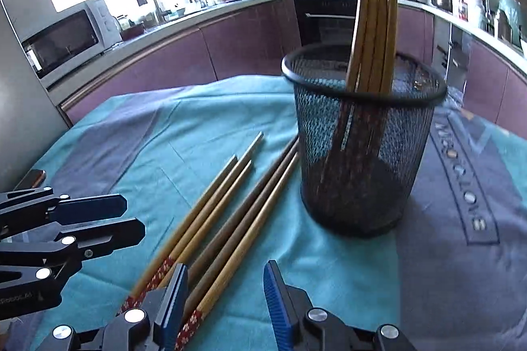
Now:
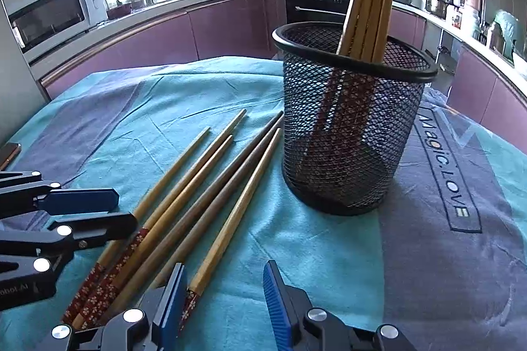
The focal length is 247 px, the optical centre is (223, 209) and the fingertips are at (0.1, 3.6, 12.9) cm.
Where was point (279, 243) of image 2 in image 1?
[298, 269]
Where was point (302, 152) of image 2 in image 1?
[319, 178]
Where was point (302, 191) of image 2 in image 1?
[320, 216]
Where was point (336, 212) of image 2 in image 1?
[353, 235]
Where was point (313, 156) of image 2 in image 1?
[329, 181]
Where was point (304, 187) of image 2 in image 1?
[321, 212]
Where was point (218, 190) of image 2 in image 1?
[239, 218]
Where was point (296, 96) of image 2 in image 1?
[309, 123]
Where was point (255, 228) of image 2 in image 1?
[275, 254]
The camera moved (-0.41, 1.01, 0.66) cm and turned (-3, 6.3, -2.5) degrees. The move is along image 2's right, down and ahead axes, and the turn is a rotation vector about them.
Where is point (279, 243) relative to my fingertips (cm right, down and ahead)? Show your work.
In image 1: (298, 269)
Lens distortion: too large to triangulate
Estimated depth ≈ 13.5 cm
Right of the camera = (x - centre x) · depth / focal length = (279 - 223) · 13.5 / 247 = 3.1 cm
Down from the camera = (y - centre y) · depth / focal length = (243 - 209) · 13.5 / 247 = 1.9 cm
From the fingertips = (right, down, depth) - fingertips = (3.1, 1.9, 13.5) - (0.1, 3.6, 12.9) = (3.0, -1.7, 0.6) cm
Would closing now pinch that exact spot? maybe
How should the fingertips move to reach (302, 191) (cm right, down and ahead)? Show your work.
In image 1: (320, 216)
Lens distortion: small
With the camera's turn undone = (320, 216) rotated by (3, -6.3, 2.5) degrees = (290, 207)
Parallax in y = 207 - 191 = 16 px
Pixels from centre = 207 - 209 = -2 px
Depth = (focal length · move down - pixels from centre · move ahead) / parallax = (247 · 1.01 - (-2) · 0.66) / 16 = (249.47 - (-1.32)) / 16 = 250.79 / 16 = 15.7 cm
Right of the camera ≈ 5.2 cm
Down from the camera ≈ -1.1 cm
From the fingertips = (right, down, depth) - fingertips = (5.2, -1.1, 15.7) - (0.1, 3.6, 12.9) = (5.1, -4.7, 2.8) cm
Would closing now pinch that exact spot? no
